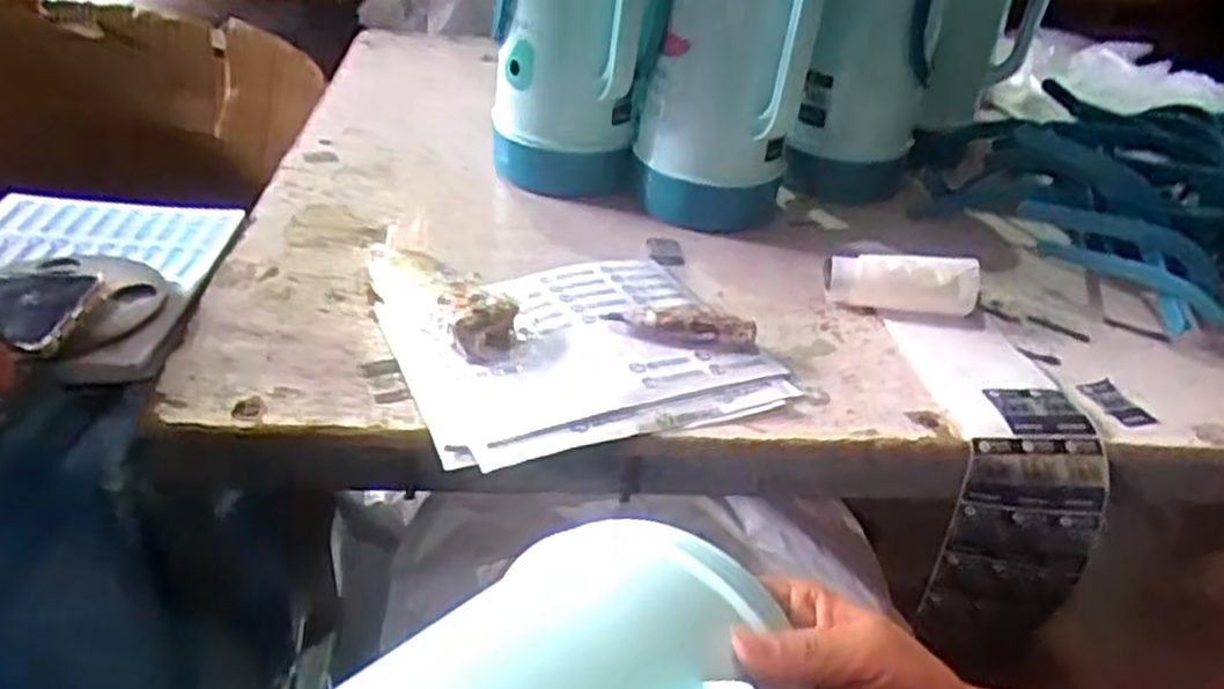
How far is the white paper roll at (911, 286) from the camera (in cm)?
77.6
